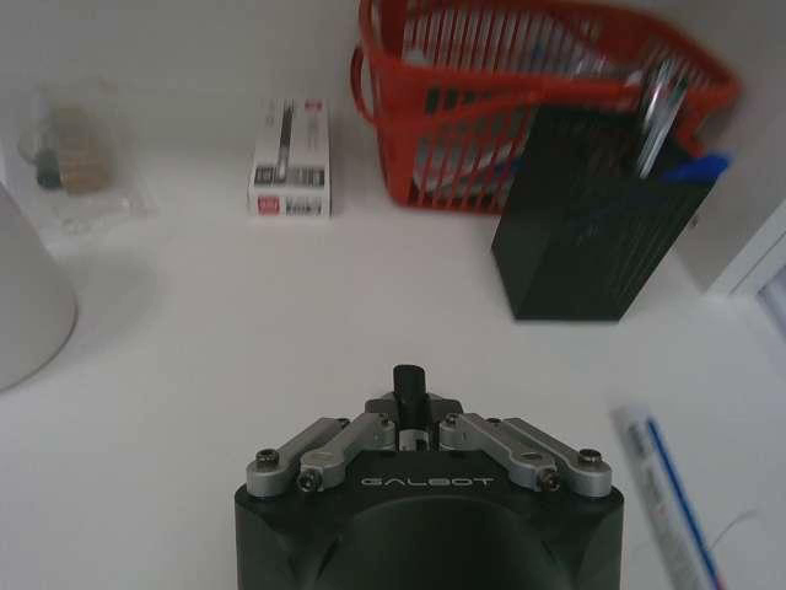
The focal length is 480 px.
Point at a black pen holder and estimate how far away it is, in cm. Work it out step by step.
Location: (603, 234)
Edges: (512, 311), (638, 132)
Apparent size = √((638 − 512)² + (311 − 132)²) = 219 px
True size ≈ 12.4 cm
Depth = focal length × true size ÷ apparent size = 480 × 12.4 ÷ 219 = 27.2 cm
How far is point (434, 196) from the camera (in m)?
0.35
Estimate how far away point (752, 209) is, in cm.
30.2
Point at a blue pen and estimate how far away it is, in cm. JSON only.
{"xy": [688, 166], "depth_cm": 23.7}
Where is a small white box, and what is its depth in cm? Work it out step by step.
Location: (290, 160)
Edges: (253, 157), (329, 157)
Apparent size = 329 − 253 = 76 px
True size ≈ 5.5 cm
Depth = focal length × true size ÷ apparent size = 480 × 5.5 ÷ 76 = 34.7 cm
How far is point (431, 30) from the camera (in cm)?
40.8
